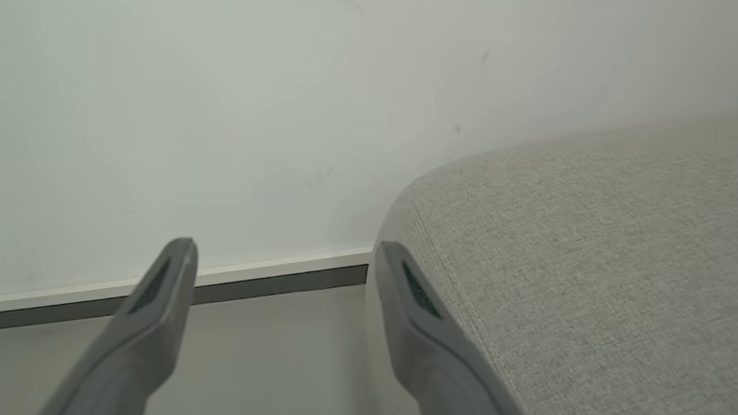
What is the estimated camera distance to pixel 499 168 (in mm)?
378

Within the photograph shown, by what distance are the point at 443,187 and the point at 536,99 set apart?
336 millimetres

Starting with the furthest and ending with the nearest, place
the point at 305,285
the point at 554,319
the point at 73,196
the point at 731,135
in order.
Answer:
the point at 305,285 > the point at 73,196 > the point at 731,135 > the point at 554,319

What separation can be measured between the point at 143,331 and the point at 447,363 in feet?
0.17

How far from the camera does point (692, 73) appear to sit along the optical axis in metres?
0.67

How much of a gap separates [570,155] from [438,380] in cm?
33.2

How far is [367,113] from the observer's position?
0.61m

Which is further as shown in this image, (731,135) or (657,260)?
(731,135)

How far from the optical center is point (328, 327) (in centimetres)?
69.4

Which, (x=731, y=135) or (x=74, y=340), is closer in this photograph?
(x=731, y=135)

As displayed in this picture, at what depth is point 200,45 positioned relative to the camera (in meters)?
0.53

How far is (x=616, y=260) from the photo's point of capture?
0.881 feet

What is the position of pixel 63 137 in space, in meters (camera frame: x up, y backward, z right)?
(0.094, -0.549, -0.400)

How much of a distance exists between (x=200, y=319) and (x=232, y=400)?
0.563ft

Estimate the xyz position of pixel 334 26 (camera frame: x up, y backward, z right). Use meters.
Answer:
(0.214, -0.549, -0.042)

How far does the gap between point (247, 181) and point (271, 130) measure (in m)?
0.08

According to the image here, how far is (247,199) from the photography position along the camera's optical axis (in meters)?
0.65

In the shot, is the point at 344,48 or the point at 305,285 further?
the point at 305,285

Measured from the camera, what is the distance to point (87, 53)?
505 millimetres

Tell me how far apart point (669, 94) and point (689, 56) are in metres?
0.05

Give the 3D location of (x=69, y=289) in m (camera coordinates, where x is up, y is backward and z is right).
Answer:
(-0.133, -0.671, -0.484)

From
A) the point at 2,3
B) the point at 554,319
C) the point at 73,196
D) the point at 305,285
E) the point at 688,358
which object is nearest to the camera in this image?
the point at 688,358

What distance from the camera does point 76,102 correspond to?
530 mm
